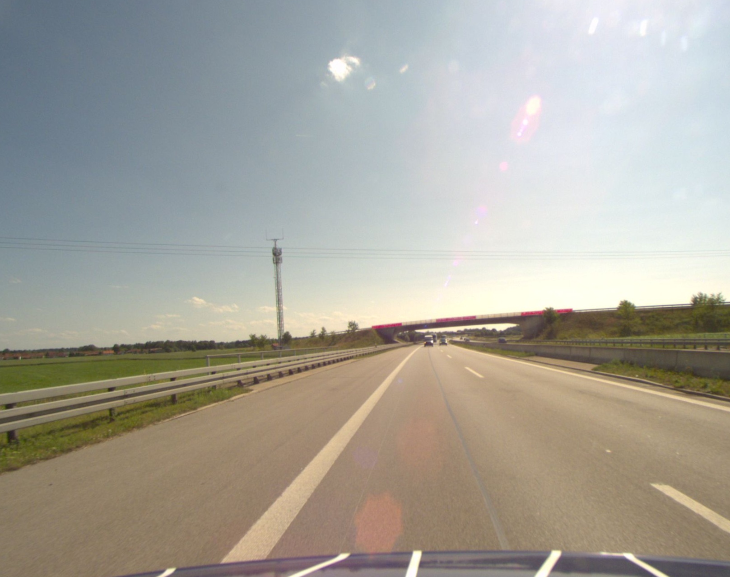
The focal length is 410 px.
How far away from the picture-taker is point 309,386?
50.9 ft

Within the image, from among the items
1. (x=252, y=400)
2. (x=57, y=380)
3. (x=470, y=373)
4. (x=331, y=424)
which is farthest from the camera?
(x=57, y=380)

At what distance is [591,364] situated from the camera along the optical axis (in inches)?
718

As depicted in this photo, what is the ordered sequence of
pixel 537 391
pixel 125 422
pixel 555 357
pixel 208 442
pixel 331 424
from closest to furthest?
pixel 208 442 < pixel 331 424 < pixel 125 422 < pixel 537 391 < pixel 555 357

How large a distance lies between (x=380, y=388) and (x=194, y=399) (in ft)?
18.4

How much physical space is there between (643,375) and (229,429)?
12.9 metres

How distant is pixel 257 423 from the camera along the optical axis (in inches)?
342

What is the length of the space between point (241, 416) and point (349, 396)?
3485 millimetres

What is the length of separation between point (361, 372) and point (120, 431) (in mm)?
13860

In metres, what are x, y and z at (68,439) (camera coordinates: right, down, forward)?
(-5.18, 2.71, 7.74)

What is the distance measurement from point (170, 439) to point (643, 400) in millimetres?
10456

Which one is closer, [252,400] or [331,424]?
[331,424]

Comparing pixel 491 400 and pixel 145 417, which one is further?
pixel 491 400

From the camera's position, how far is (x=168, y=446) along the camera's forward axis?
7.00m

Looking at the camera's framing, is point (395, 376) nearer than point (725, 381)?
No

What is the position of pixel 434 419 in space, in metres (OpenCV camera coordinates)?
(1.47, 2.70, 8.16)

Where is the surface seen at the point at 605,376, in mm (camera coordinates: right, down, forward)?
(8992, 3202, 13975)

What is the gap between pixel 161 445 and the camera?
710 cm

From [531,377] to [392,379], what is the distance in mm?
5614

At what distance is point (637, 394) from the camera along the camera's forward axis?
997cm

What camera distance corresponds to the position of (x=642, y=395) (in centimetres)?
971

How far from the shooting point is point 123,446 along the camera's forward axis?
283 inches

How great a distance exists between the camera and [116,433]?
791 centimetres
